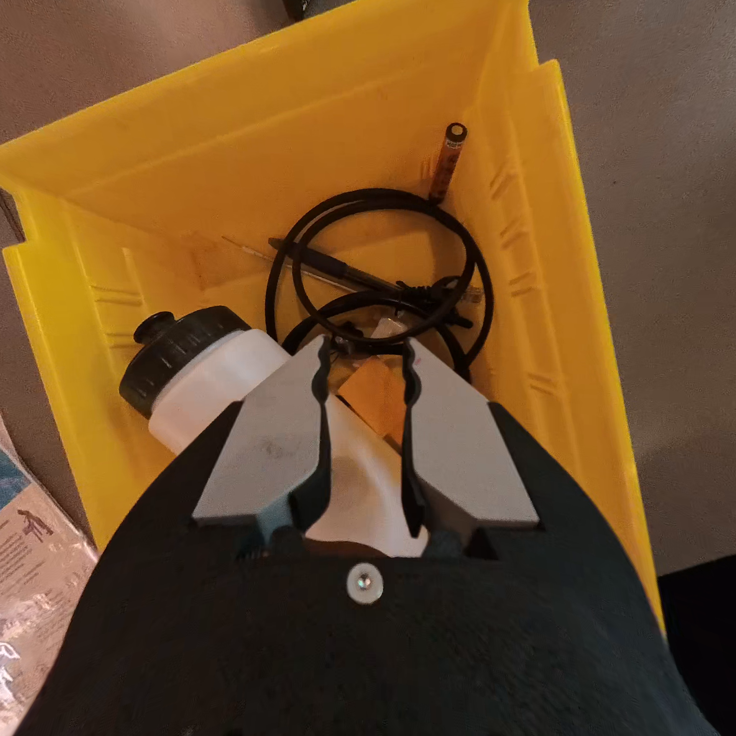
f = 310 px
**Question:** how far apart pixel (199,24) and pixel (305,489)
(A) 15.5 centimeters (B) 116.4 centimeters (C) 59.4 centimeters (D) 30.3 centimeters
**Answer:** D

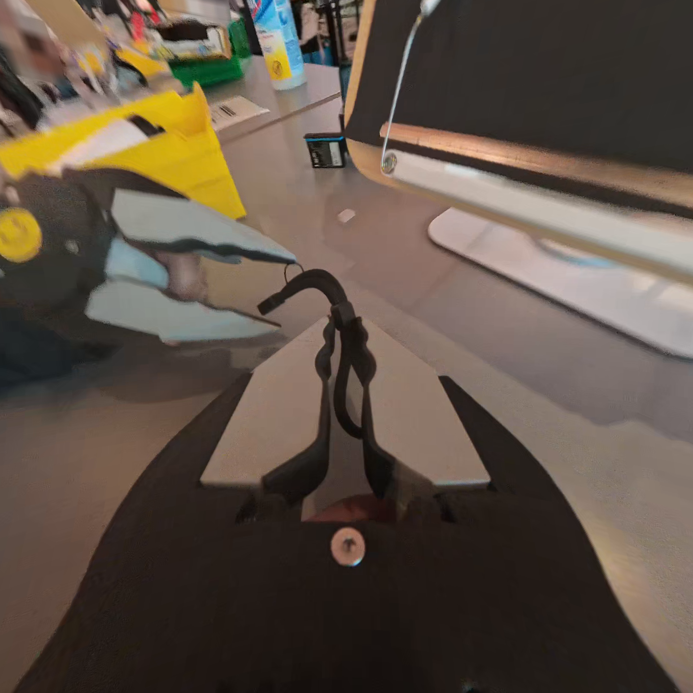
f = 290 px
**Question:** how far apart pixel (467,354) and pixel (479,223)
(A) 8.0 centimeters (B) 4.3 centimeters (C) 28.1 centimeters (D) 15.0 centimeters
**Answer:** D

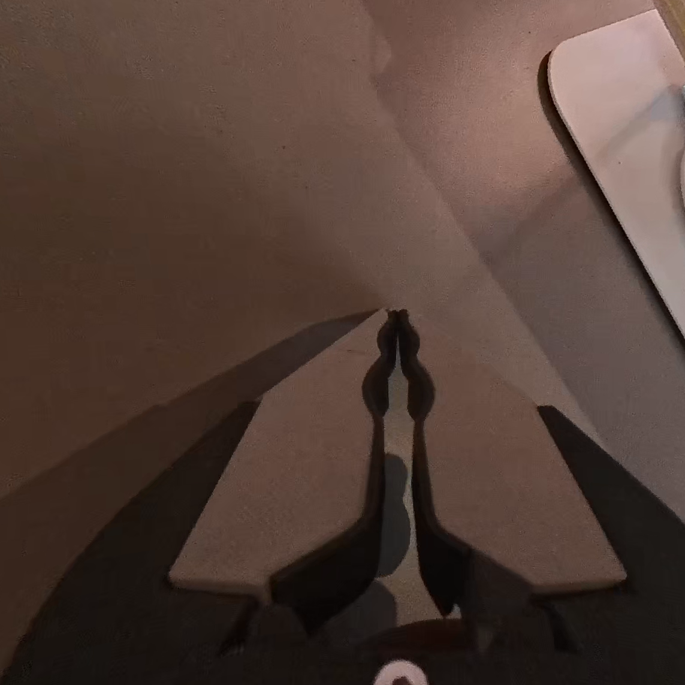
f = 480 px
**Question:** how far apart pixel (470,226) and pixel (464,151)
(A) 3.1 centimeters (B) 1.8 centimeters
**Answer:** A

